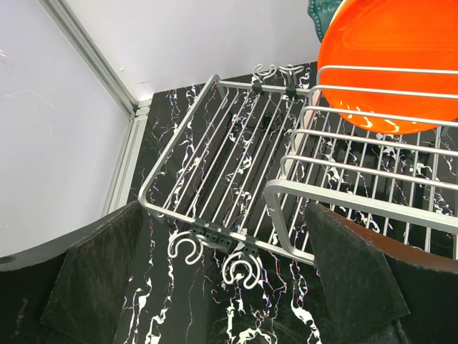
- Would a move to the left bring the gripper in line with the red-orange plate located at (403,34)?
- no
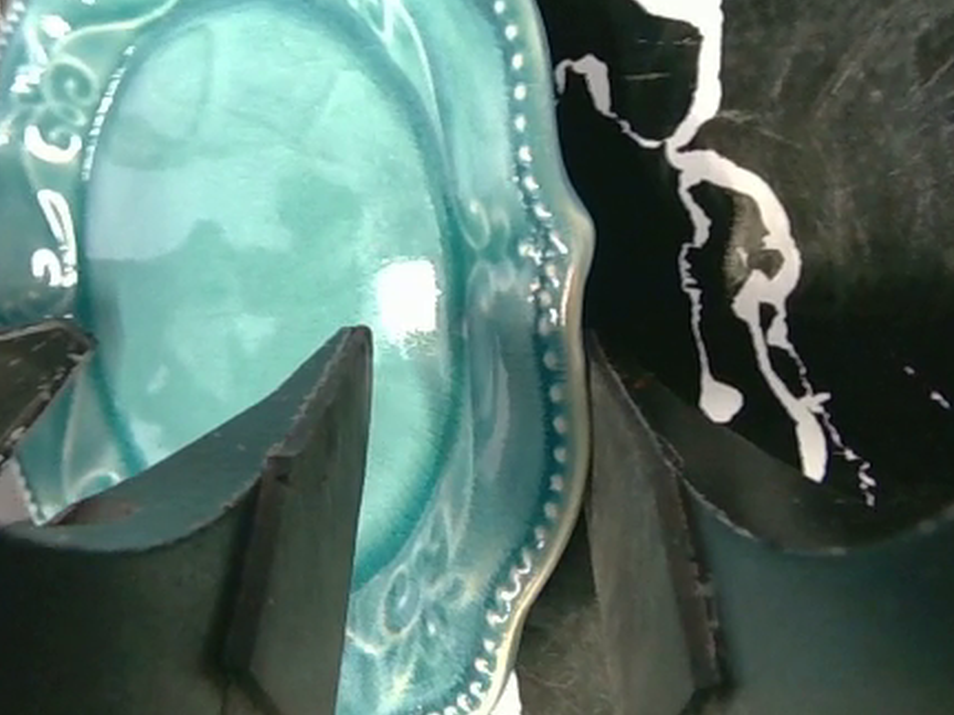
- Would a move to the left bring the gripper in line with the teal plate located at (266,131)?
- yes
